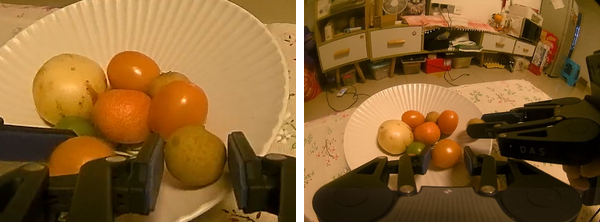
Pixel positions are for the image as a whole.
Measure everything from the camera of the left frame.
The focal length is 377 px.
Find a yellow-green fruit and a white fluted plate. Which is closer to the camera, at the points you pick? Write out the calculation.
Yellow-green fruit: pixel (194, 156), depth ≈ 14.5 cm
White fluted plate: pixel (172, 21), depth ≈ 27.9 cm
Depths: 14.5 < 27.9
Answer: yellow-green fruit
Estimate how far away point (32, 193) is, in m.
0.076
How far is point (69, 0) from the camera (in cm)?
107.2
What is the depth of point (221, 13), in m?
0.263
